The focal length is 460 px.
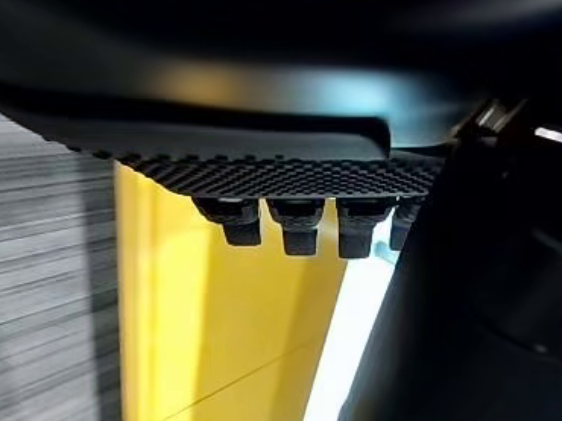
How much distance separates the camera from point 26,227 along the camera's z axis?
632 millimetres

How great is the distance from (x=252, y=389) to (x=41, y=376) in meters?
0.33

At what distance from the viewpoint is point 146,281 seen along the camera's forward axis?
558 millimetres

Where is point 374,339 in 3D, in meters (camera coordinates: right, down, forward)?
(0.012, 0.017, 0.058)

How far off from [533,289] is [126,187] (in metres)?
0.51

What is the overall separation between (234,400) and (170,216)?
1.341 ft

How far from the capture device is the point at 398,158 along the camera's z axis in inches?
3.03

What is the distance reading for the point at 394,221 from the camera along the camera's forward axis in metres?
0.16

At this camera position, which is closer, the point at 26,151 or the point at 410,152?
the point at 410,152

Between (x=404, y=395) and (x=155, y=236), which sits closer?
(x=404, y=395)

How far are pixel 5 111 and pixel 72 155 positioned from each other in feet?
2.04

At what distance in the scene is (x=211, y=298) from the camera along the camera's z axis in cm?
63.7

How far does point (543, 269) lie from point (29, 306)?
0.74 meters

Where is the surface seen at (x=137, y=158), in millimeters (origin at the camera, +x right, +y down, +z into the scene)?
(-20, -7, 69)

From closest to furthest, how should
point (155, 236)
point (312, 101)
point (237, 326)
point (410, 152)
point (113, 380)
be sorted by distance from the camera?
point (312, 101), point (410, 152), point (155, 236), point (237, 326), point (113, 380)

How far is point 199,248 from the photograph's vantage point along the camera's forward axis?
0.58 metres

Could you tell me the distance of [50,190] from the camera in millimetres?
635

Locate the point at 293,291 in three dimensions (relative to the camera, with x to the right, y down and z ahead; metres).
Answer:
(0.022, 0.136, 0.770)

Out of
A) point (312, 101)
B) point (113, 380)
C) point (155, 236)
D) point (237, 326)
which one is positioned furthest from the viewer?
point (113, 380)

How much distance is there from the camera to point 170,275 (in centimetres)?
57.4

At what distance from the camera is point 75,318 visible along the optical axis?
728 mm

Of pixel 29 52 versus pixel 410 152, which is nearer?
pixel 29 52

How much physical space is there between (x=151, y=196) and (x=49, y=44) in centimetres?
47.5
